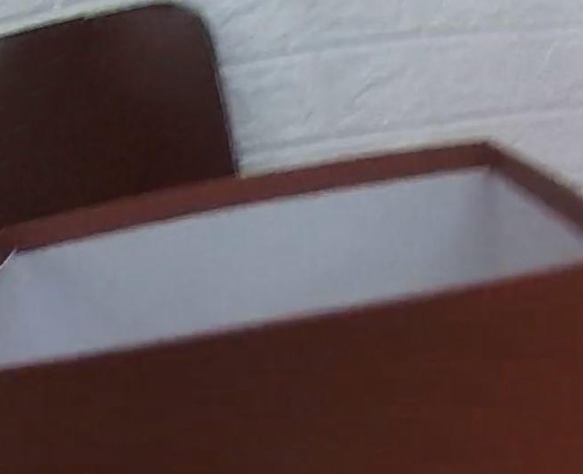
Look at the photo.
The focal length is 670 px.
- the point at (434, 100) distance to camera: 53.8 centimetres
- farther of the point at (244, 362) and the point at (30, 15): the point at (30, 15)
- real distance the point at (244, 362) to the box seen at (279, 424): 2.5 centimetres
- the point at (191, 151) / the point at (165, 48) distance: 7.9 centimetres
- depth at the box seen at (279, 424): 19.6 centimetres
